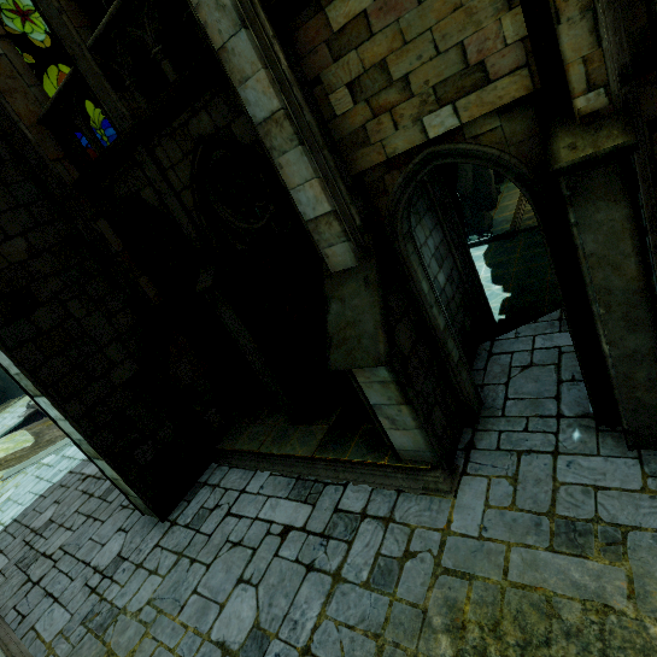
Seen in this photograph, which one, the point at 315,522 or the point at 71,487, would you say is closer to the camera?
the point at 315,522

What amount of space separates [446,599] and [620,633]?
1.68 meters

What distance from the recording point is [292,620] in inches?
213

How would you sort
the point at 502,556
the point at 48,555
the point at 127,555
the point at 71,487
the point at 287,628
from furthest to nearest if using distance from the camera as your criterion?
the point at 71,487, the point at 48,555, the point at 127,555, the point at 287,628, the point at 502,556

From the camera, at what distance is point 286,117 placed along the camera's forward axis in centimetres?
444

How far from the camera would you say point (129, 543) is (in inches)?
333

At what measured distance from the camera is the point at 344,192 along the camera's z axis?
486 cm

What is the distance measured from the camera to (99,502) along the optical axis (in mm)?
10507

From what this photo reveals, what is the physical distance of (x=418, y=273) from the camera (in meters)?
5.69

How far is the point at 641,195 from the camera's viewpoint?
366cm

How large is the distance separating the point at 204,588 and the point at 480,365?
250 inches

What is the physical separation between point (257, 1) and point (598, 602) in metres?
7.22

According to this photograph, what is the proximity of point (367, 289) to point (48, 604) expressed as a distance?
907 centimetres

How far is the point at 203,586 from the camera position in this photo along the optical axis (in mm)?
6579

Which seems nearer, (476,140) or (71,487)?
(476,140)

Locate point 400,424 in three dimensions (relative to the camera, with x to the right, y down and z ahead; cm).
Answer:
(111, 144, 595)

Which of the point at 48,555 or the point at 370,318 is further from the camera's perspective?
the point at 48,555

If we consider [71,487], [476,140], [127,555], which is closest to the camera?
[476,140]

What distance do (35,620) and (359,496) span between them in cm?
699

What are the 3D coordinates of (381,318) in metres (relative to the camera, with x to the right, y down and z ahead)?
(0.69, -0.14, 4.99)

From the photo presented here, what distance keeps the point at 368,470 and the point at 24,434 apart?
75.7ft

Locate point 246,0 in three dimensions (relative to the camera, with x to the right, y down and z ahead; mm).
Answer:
(-887, -3576, 4014)

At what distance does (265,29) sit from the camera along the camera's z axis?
413 cm
